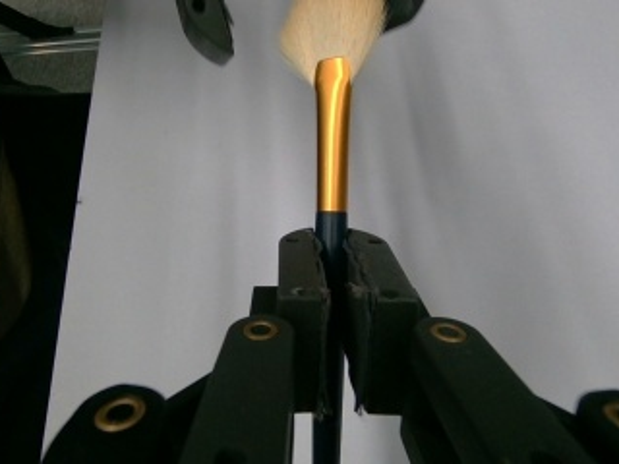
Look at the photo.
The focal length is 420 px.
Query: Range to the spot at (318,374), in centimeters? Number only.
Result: 7.6
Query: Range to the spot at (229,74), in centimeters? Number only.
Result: 24.5
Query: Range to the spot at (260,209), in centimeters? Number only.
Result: 20.6
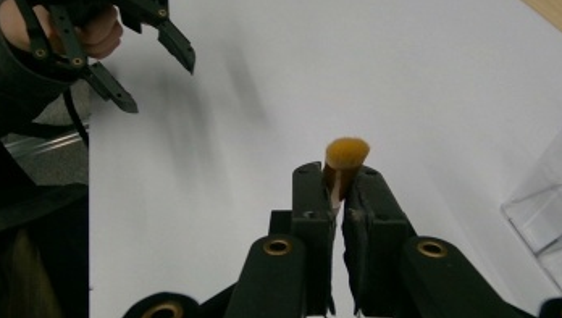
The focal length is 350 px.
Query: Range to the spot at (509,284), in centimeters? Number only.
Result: 23.4
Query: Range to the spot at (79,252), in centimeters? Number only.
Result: 43.1
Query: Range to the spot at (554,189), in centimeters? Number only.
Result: 20.1
